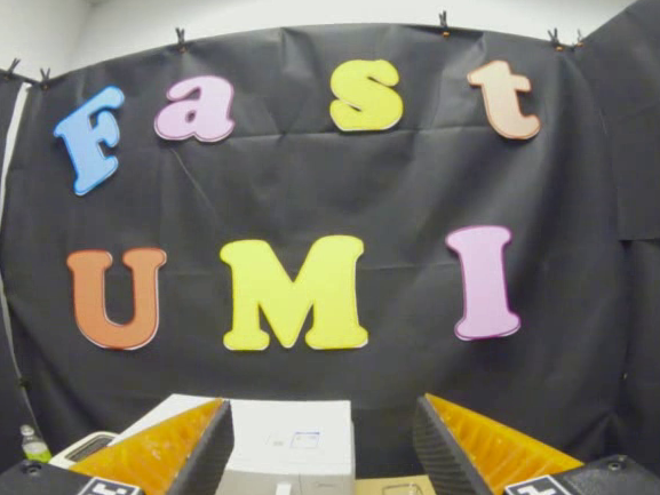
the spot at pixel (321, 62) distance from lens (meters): 0.879
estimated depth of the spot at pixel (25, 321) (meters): 0.683
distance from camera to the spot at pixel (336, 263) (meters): 0.848
